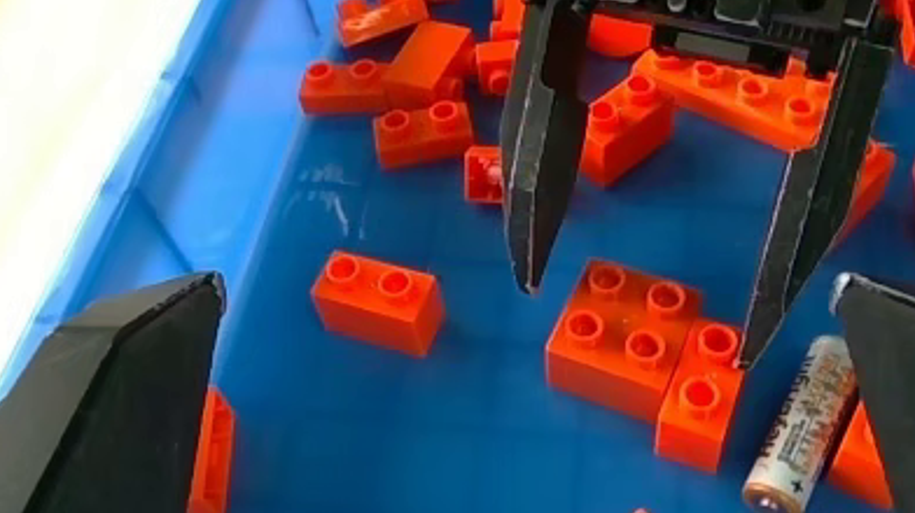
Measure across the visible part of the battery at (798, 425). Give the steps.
Actual span ~ 1.3 cm
Edge pixels: (777, 415), (834, 442)
Apparent span = sqrt((834 - 777)**2 + (442 - 415)**2) = 63 px
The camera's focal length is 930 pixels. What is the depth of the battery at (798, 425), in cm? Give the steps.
Depth = focal length * actual span / apparent span = 930 * 1.3 / 63 = 19.2 cm
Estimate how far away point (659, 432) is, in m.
0.208
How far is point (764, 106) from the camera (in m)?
0.263
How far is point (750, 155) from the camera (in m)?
0.263
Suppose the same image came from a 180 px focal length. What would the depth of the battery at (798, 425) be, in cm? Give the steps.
Depth = focal length * actual span / apparent span = 180 * 1.3 / 63 = 3.7 cm
